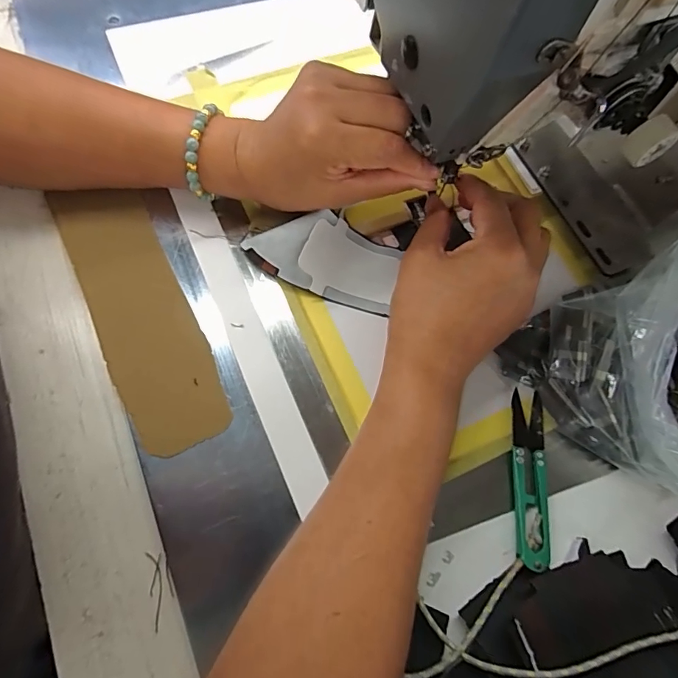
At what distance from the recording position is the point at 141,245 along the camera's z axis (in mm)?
311

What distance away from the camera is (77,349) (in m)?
0.290

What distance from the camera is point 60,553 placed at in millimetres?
251

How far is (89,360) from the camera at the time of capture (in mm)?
288

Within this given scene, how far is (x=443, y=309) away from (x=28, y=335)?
0.271 m

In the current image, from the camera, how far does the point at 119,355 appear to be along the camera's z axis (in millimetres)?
284

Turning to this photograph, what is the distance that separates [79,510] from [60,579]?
0.120 ft

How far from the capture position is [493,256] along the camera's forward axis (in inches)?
9.11

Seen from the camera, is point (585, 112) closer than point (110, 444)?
Yes

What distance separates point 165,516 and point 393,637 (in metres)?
0.144

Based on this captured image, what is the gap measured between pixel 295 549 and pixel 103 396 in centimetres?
16.2

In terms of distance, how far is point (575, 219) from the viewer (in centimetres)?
32.8

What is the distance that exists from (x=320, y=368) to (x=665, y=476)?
0.723 feet

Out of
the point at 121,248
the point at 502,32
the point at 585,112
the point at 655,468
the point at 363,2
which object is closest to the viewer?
the point at 502,32

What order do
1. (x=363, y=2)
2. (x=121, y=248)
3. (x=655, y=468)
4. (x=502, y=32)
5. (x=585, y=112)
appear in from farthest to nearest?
1. (x=121, y=248)
2. (x=655, y=468)
3. (x=363, y=2)
4. (x=585, y=112)
5. (x=502, y=32)

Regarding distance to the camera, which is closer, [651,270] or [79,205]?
[651,270]

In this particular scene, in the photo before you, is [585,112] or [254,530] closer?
[585,112]

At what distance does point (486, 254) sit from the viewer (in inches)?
9.19

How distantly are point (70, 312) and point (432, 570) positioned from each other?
0.936ft

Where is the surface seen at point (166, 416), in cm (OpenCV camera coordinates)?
(-10.7, 4.8, 27.1)

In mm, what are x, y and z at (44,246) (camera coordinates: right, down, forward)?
(-212, -67, 313)

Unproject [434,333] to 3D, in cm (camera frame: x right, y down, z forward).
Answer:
(5.2, -0.3, 23.9)

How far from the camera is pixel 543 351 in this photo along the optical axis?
29.6 cm
